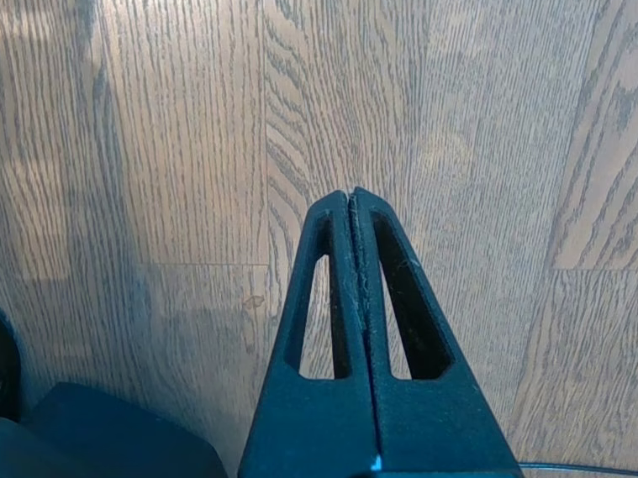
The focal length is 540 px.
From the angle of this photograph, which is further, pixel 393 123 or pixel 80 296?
pixel 80 296

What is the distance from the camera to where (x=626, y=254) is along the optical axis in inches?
19.10

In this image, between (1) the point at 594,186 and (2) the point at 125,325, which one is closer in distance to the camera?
(1) the point at 594,186

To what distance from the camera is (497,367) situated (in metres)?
0.535

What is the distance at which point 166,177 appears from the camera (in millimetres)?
463

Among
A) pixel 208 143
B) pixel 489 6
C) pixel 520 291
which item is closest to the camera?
pixel 489 6

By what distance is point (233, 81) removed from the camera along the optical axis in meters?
0.428

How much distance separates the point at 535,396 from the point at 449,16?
37.4 cm

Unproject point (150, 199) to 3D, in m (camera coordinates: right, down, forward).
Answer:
(-0.148, -0.034, 0.471)

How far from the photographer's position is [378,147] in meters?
0.448

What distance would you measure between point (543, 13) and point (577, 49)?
3.9 centimetres

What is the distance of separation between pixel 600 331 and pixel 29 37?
56.0 cm

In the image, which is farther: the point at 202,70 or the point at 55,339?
the point at 55,339

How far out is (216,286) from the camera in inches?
19.94

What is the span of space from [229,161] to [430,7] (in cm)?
20.0

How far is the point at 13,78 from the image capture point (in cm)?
42.8

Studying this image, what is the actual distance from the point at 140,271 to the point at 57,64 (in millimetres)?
192

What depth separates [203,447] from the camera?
54.0 centimetres

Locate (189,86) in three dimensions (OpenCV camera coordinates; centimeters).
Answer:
(-10.5, -12.2, 43.1)

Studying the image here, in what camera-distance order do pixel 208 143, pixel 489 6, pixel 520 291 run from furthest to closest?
pixel 520 291
pixel 208 143
pixel 489 6

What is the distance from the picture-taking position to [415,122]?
0.439m

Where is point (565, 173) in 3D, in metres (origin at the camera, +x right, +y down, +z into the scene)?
(0.204, -0.055, 0.455)

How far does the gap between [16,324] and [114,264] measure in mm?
129
